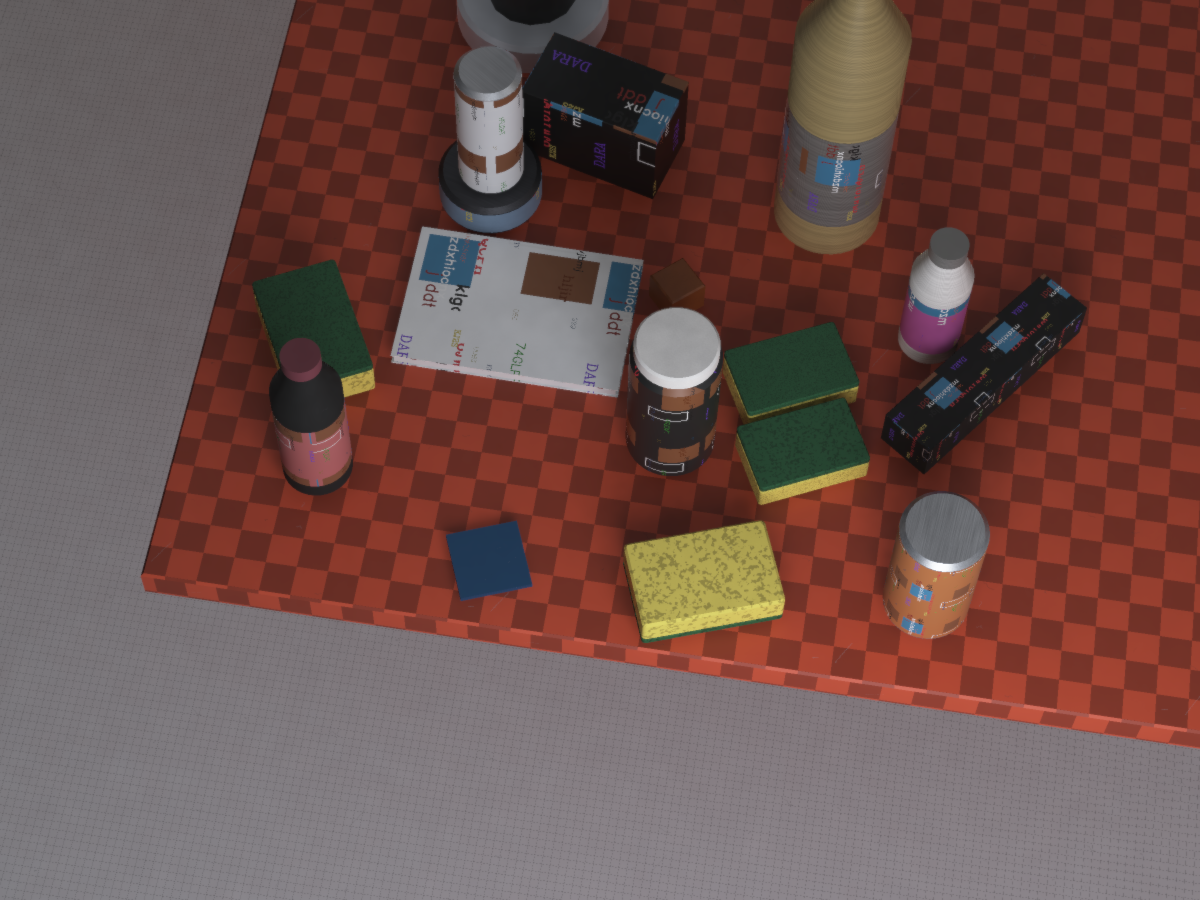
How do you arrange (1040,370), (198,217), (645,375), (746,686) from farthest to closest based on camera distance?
1. (198,217)
2. (746,686)
3. (1040,370)
4. (645,375)

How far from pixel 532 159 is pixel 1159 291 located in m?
0.52

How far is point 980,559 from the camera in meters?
1.95

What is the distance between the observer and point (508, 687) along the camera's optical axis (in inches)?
113.82

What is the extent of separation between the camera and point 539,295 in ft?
7.14

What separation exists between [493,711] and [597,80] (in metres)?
0.90

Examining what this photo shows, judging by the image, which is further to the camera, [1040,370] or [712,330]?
[1040,370]

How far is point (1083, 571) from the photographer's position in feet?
6.80

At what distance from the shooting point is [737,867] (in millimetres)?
2796

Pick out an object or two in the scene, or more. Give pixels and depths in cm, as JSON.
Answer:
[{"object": "sponge", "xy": [790, 373], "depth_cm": 212.0}, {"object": "box", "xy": [604, 115], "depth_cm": 217.6}]

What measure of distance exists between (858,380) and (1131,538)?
9.62 inches

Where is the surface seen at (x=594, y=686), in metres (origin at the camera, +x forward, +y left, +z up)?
(2.893, 0.006, -0.254)

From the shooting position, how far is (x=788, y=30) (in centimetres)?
232.4

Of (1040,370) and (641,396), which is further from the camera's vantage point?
(1040,370)

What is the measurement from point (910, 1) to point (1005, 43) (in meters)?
0.09

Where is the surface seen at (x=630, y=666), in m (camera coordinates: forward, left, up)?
(2.905, -0.033, -0.234)

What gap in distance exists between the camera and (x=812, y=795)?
283.6 centimetres

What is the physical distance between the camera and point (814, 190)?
84.22 inches
